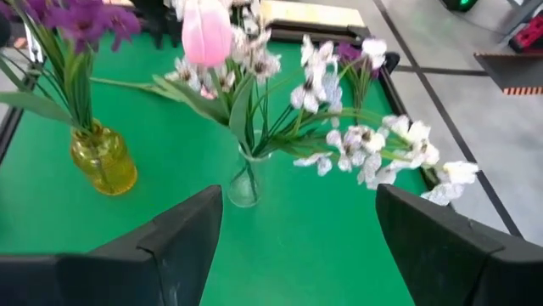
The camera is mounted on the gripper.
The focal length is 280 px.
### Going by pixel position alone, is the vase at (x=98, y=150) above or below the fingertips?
Above.

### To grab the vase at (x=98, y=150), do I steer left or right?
Left.

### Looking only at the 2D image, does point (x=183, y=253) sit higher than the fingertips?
No.

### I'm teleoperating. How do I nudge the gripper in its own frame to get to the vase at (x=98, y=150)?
Left by 8.9 inches, then down by 2.5 inches, then forward by 8.9 inches.

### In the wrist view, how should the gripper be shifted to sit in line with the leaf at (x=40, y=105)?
Left by 8.3 inches, then up by 0.4 inches.

